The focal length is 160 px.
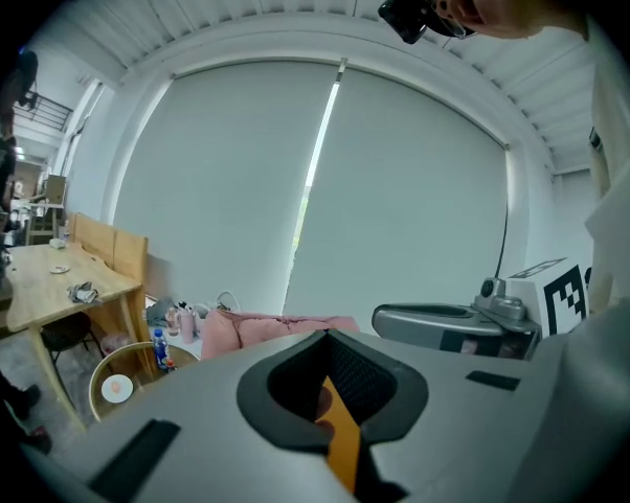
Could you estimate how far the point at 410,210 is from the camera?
870mm

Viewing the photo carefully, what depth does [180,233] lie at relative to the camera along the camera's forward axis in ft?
2.885

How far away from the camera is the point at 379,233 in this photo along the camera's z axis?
0.871 metres

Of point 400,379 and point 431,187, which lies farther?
point 431,187

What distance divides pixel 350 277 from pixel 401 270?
33.6 cm

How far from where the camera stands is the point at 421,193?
0.864 metres

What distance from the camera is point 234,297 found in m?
0.943

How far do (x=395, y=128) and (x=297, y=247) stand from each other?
1.008 meters

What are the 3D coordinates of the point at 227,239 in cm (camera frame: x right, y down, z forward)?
(-53.5, -7.3, 90.3)

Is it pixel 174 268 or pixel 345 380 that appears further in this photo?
pixel 174 268

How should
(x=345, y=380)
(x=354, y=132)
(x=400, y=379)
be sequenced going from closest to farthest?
(x=400, y=379), (x=345, y=380), (x=354, y=132)

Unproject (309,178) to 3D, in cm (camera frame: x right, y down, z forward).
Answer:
(-3.6, -43.2, 88.5)

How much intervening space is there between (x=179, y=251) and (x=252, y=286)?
0.575 meters

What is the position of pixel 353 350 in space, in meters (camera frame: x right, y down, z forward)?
(0.021, 0.054, 0.076)

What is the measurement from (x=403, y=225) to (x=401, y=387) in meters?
0.994

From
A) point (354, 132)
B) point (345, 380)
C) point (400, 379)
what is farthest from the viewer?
point (354, 132)

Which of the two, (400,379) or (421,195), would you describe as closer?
(400,379)

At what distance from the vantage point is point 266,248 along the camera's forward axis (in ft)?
3.012

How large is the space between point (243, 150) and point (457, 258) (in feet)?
5.416

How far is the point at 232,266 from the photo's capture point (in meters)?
0.921

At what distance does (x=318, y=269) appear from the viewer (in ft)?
2.864

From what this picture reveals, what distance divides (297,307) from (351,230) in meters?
0.541

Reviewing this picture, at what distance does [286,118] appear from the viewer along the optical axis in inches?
33.00
